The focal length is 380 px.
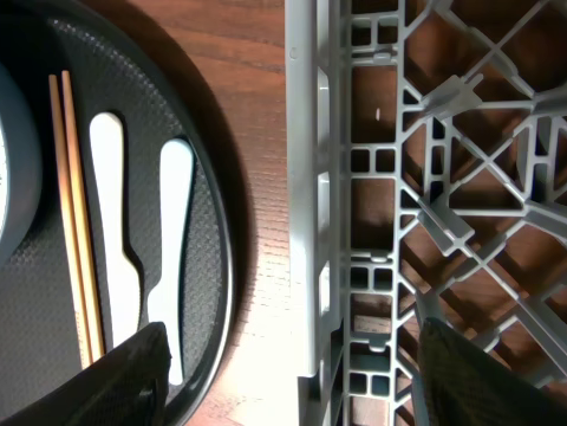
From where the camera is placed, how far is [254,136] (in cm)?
23.6

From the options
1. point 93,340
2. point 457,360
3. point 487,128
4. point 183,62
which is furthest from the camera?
point 93,340

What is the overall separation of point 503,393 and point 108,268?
26.2 centimetres

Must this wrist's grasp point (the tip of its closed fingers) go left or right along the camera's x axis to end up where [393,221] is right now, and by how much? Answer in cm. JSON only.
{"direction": "right", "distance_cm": 5.8}

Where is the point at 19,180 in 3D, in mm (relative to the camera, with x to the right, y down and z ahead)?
(-164, -20, 239)

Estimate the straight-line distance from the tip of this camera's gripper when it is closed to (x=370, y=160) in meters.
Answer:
0.14

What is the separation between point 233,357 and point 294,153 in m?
0.19

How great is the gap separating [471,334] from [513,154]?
0.11 meters

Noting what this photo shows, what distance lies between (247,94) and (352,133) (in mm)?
68

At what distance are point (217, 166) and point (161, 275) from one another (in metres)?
0.09

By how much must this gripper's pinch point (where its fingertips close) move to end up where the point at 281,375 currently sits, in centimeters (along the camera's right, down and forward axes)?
(-0.3, 7.6, 16.6)

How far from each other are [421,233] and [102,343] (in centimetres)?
23.9

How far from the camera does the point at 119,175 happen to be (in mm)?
255

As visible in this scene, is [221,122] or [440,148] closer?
[440,148]

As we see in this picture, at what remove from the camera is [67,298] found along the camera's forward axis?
11.37 inches

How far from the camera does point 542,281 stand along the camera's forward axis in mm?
207

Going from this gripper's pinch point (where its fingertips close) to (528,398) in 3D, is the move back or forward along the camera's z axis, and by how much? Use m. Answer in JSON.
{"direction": "back", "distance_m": 0.035}

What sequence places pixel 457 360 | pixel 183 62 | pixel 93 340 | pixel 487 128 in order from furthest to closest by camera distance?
pixel 93 340, pixel 183 62, pixel 487 128, pixel 457 360

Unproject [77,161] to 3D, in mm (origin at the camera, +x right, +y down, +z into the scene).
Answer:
(-140, -35, 262)

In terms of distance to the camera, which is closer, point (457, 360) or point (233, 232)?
point (457, 360)

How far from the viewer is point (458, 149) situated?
20.2cm

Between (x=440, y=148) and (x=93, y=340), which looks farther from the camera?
(x=93, y=340)

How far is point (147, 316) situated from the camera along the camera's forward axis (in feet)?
0.90

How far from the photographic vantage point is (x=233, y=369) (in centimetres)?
26.9

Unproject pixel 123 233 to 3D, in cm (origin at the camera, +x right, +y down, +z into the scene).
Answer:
(-10.8, 1.4, 26.2)

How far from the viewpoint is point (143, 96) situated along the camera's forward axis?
243mm

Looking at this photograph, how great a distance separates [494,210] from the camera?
0.20 meters
